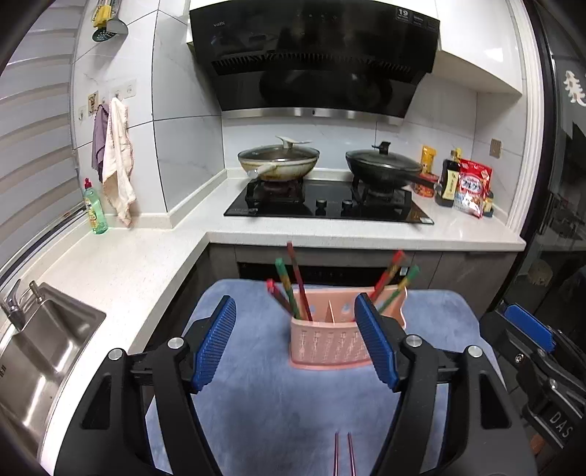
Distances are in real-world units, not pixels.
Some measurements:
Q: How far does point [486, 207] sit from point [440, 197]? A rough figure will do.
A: 0.28 m
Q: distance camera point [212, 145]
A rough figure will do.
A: 0.95 m
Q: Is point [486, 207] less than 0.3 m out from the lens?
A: No
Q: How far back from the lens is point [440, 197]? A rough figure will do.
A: 0.87 m
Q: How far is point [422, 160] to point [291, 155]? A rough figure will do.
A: 0.75 m
